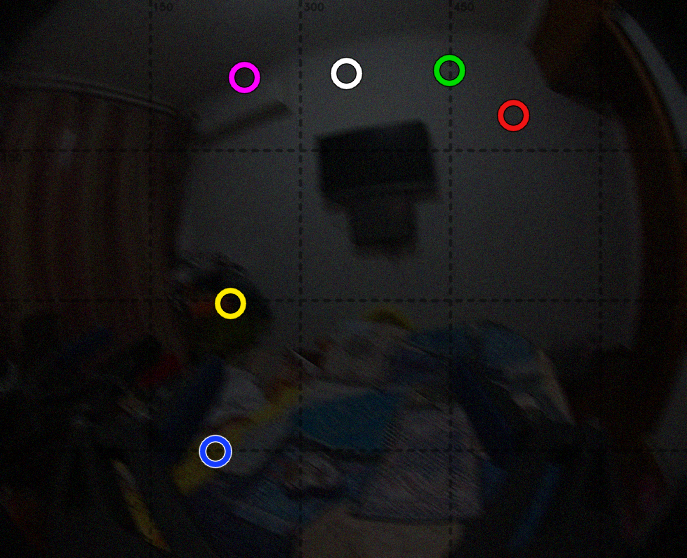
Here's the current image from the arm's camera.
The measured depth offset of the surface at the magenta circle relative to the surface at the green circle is 45 cm.
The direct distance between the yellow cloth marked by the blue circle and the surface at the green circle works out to 242 cm.
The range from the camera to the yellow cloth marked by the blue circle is 61 cm.
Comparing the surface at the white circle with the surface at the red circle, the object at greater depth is the surface at the white circle.
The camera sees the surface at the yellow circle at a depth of 175 cm.
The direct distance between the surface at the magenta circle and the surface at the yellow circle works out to 198 cm.
